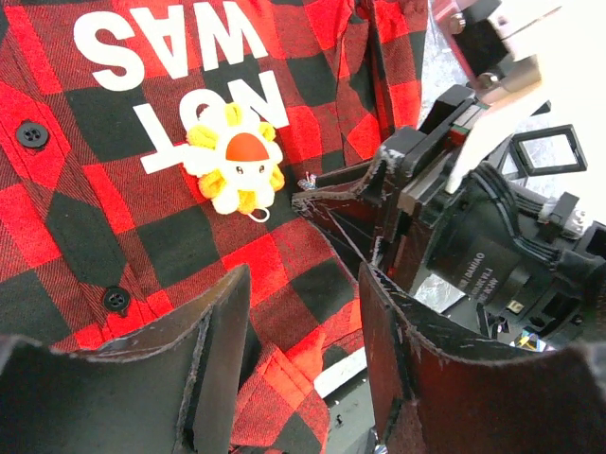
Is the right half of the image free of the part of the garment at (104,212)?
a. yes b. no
a. yes
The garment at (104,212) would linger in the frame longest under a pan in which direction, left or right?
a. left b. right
a. left
